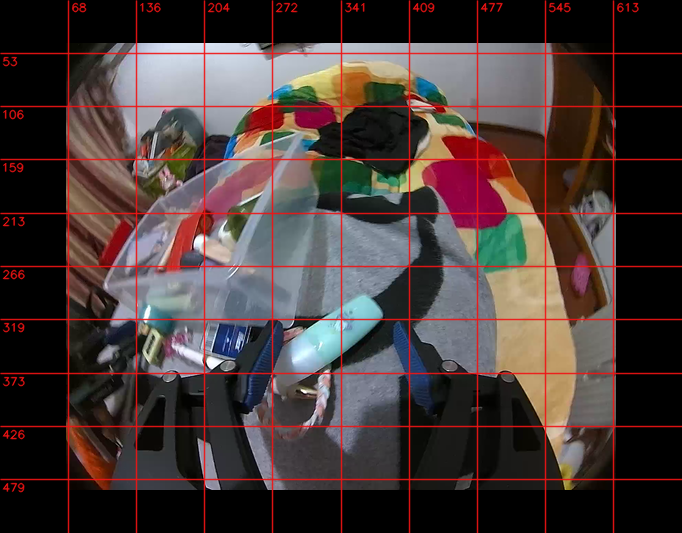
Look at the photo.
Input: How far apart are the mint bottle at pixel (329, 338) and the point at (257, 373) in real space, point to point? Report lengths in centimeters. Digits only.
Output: 4.9
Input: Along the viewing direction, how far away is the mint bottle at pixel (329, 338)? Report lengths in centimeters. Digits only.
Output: 11.3
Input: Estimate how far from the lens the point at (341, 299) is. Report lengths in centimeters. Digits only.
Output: 14.3
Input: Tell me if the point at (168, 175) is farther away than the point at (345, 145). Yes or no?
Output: yes
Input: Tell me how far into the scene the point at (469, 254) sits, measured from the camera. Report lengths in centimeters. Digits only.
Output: 12.9
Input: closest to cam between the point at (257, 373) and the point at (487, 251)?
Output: point at (257, 373)
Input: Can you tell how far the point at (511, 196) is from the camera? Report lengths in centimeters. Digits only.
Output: 27.1
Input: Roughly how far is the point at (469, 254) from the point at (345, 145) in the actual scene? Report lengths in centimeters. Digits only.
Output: 41.4
